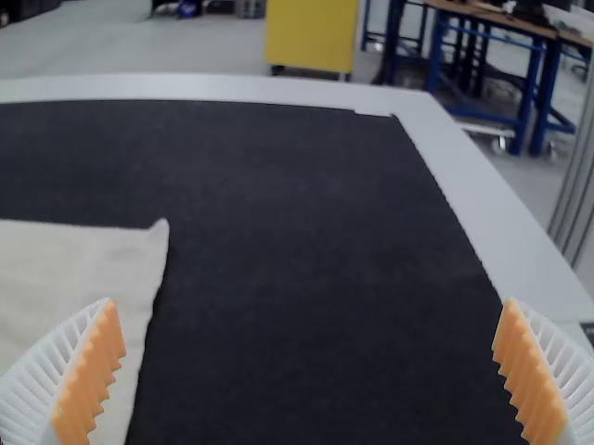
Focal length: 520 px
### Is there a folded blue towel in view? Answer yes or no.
No.

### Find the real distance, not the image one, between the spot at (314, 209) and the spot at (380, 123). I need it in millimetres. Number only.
345

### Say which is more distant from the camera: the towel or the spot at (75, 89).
spot at (75, 89)

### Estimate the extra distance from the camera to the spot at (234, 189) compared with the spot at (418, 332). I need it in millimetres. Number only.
184

